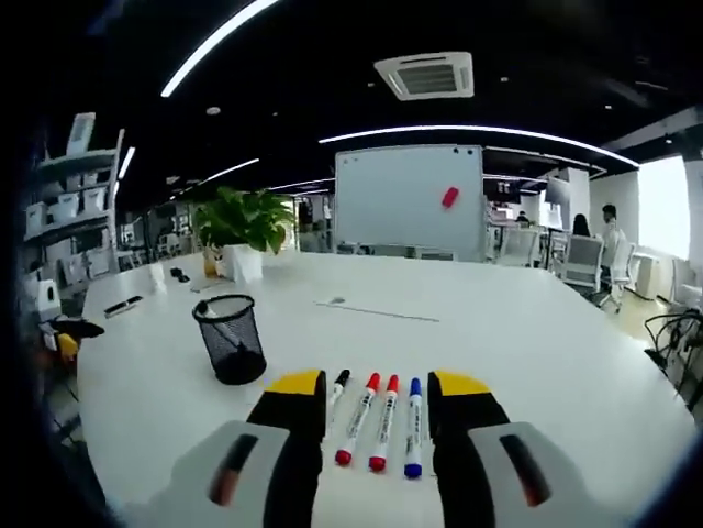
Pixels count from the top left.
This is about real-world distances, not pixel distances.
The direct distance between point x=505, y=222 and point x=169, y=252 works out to 6.65 m.
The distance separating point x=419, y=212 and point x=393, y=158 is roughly 0.35 m.
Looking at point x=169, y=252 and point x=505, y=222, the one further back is point x=169, y=252.
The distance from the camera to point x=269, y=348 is 0.34 m.
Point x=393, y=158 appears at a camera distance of 1.24 m.
